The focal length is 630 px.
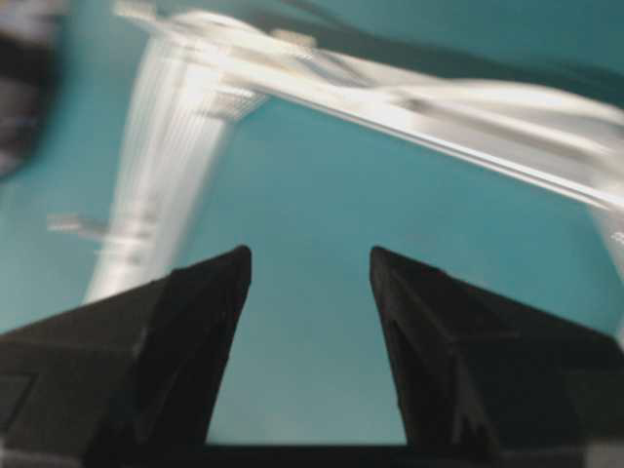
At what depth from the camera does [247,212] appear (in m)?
0.402

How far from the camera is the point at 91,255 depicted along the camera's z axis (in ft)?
1.656

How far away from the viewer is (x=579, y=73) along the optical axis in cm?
27.0

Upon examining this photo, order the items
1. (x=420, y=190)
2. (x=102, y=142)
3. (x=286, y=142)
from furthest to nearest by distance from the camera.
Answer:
(x=102, y=142), (x=286, y=142), (x=420, y=190)

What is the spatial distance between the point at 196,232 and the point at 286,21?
148 mm

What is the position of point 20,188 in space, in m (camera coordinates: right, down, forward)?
(-0.268, -0.052, 0.596)

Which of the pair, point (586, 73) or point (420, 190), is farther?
point (420, 190)

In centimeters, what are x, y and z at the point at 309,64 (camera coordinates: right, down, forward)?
(0.2, -9.6, 34.0)

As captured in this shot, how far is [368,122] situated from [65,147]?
1.058ft

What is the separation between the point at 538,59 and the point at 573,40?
1.6 cm

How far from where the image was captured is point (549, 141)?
0.828ft

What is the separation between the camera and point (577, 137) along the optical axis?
24.5 centimetres

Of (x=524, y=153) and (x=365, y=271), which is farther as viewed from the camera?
(x=365, y=271)

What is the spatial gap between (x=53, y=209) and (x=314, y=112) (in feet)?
0.960

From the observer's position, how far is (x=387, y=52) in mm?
339

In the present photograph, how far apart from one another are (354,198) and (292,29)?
119 mm

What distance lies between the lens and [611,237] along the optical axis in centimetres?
26.4

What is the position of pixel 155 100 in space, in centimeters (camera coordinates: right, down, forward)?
(-10.6, -10.0, 44.4)

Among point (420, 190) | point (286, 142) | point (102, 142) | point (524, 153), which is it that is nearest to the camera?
point (524, 153)

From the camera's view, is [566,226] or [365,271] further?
[365,271]

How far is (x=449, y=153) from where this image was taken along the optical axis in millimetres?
312

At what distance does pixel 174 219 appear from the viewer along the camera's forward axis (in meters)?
0.446

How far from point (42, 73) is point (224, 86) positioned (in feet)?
0.755
